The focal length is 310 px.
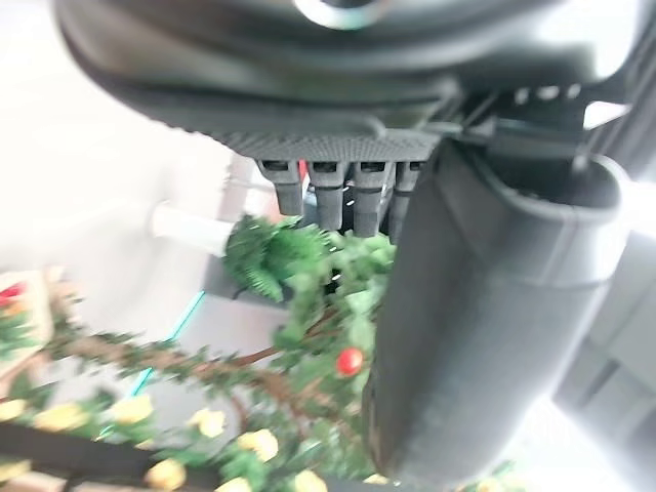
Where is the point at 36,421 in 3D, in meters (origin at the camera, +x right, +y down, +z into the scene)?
(-0.315, 0.169, 0.314)

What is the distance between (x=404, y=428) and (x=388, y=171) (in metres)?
0.093

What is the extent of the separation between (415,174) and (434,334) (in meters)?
0.080

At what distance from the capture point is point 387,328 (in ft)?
0.255

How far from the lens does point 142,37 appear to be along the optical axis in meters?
0.044

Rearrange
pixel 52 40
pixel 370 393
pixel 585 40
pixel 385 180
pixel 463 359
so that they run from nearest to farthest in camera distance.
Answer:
pixel 585 40 → pixel 463 359 → pixel 370 393 → pixel 385 180 → pixel 52 40

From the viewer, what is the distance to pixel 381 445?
0.088 metres

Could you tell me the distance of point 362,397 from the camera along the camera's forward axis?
100mm

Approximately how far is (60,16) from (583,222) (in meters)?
0.081

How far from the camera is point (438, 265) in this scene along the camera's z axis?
0.061 metres

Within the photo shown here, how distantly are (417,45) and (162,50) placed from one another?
0.118ft

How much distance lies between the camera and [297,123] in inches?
2.19

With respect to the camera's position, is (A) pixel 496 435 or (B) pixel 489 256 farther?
(A) pixel 496 435

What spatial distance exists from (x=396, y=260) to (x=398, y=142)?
0.028 m

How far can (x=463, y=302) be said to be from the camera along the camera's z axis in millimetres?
57

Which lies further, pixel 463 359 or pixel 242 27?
pixel 463 359

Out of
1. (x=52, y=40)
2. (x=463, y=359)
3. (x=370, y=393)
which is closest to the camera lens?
(x=463, y=359)

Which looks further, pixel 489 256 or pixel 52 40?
pixel 52 40

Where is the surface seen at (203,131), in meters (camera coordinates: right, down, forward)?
(-0.026, -0.023, 0.059)

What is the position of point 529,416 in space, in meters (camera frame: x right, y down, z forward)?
(0.041, 0.036, 0.070)

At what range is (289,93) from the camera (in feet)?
0.162

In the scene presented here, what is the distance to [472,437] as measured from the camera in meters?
0.074

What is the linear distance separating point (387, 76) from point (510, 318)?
0.148 ft
